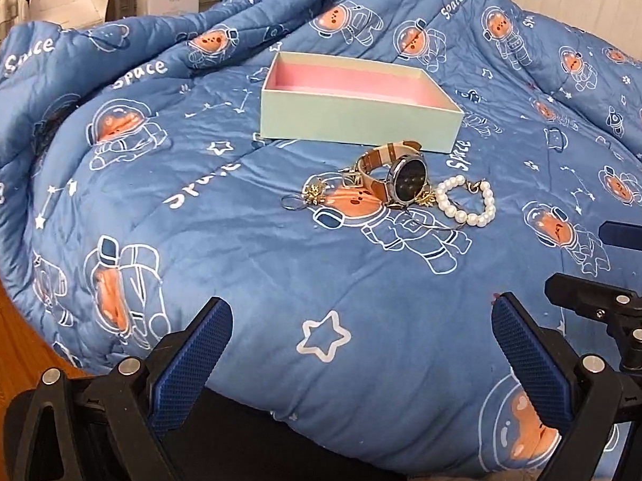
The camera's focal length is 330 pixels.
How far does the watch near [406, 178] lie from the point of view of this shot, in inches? The camera sees the watch near [406, 178] at a depth of 9.9 in.
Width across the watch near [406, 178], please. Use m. The width of the watch near [406, 178] is 0.054 m.
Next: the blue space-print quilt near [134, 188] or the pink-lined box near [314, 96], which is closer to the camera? Measured from the camera, the closer of the blue space-print quilt near [134, 188] and the pink-lined box near [314, 96] is the blue space-print quilt.
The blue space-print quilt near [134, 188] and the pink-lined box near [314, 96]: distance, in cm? distance from the blue space-print quilt near [134, 188] to the pink-lined box near [314, 96] is roughly 17.4 cm
